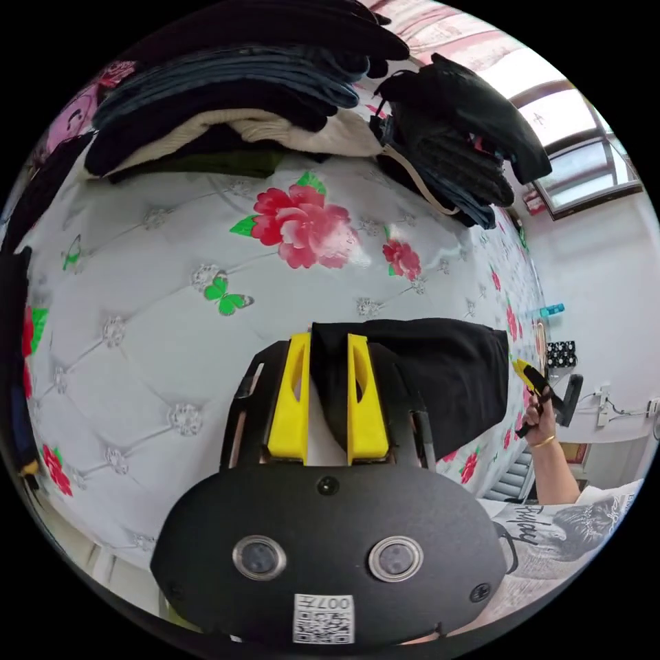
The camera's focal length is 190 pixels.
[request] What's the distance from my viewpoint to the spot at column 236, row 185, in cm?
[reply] 19.8 cm
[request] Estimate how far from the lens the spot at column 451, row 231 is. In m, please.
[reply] 0.414 m
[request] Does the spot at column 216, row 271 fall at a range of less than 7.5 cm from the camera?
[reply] no
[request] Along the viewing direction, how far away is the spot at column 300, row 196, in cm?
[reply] 23.7 cm
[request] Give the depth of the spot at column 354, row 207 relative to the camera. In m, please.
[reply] 0.276 m
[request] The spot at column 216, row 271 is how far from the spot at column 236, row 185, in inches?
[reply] 5.4 in
